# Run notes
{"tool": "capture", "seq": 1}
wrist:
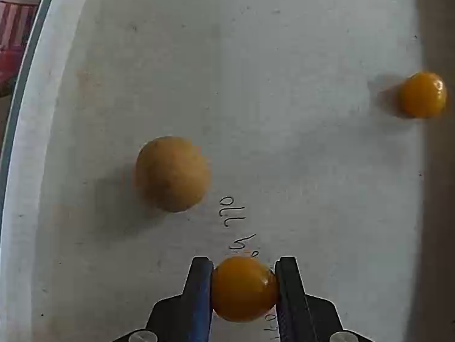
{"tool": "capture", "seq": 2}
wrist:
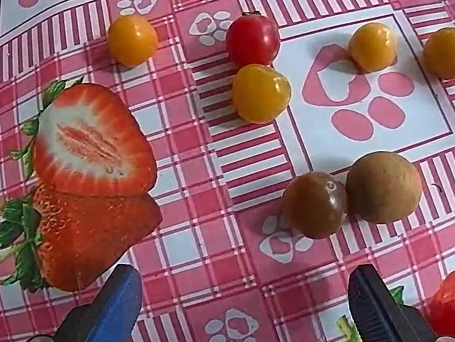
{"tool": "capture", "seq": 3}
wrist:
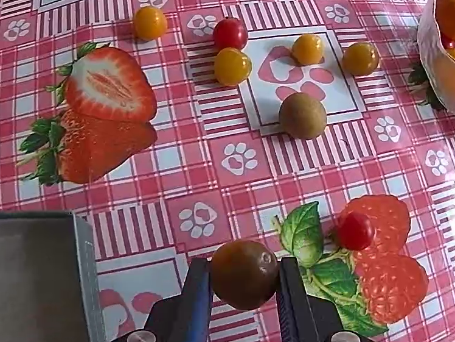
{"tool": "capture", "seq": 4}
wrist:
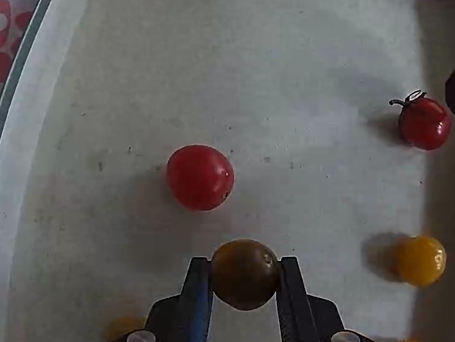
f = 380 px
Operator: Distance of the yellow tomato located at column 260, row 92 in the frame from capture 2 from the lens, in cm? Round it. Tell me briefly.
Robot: Around 13 cm.
